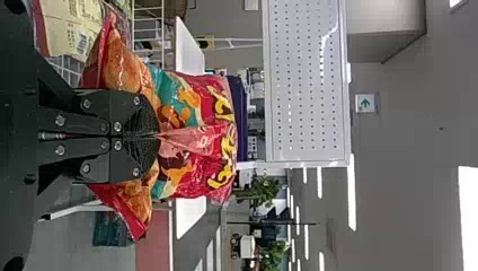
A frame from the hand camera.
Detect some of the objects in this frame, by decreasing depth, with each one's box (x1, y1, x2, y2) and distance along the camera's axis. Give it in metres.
1. green exit sign: [355, 94, 377, 113], 3.070 m
2. green plastic crate: [94, 212, 134, 247], 1.724 m
3. white table: [175, 17, 206, 239], 1.510 m
4. white pegboard panel: [263, 0, 351, 166], 0.563 m
5. beige snack package: [32, 0, 103, 62], 0.371 m

